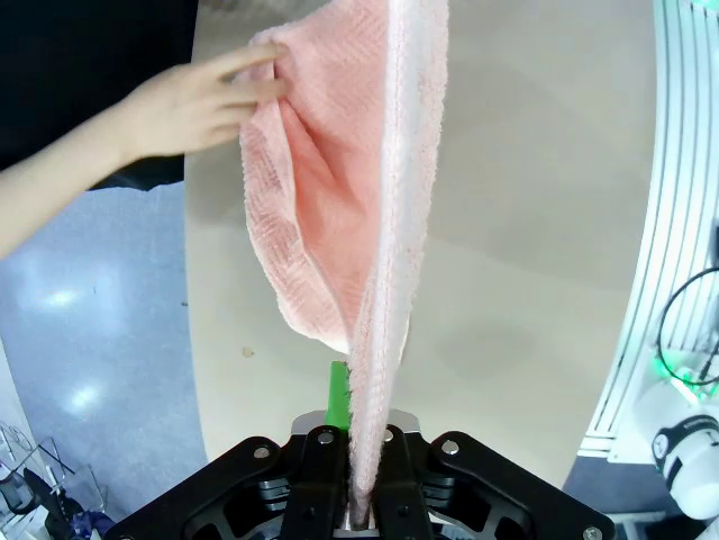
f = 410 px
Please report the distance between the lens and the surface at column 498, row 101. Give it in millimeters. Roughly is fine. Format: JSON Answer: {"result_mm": 407}
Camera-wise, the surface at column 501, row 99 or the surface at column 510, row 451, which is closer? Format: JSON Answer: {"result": "surface at column 501, row 99"}
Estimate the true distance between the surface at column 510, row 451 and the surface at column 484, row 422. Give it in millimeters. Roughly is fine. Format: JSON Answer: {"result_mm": 67}
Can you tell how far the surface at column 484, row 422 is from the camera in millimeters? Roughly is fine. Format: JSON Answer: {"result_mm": 512}
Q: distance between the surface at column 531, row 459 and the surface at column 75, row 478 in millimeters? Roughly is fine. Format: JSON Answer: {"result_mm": 3389}
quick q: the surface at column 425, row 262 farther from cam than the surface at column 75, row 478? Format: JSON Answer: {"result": false}
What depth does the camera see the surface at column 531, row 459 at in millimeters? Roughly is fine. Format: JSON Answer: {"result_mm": 512}
